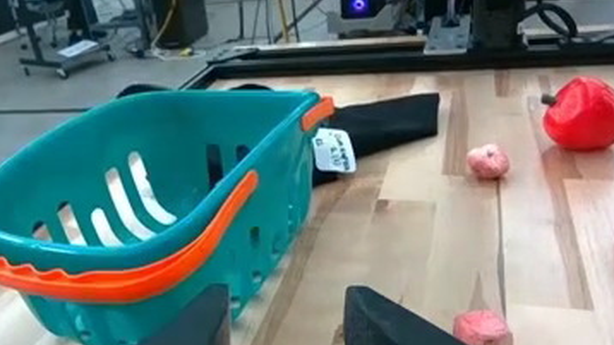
Q1. From the tips of the fingers, how far forward along the approach axis is the red pepper?
A) 339 mm B) 210 mm
A1. A

Q2. How far do I shift left or right to line up with the red pepper?
A) left: 266 mm B) right: 266 mm
A2. B

